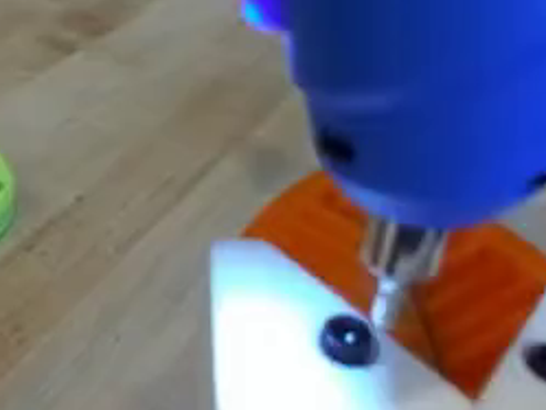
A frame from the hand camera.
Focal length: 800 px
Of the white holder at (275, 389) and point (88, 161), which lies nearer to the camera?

the white holder at (275, 389)

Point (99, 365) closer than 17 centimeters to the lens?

no

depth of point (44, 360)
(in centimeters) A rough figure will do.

about 33 centimeters

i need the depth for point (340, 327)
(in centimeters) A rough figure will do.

about 12 centimeters

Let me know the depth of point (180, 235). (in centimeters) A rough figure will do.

about 41 centimeters

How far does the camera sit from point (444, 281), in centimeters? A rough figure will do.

about 14 centimeters

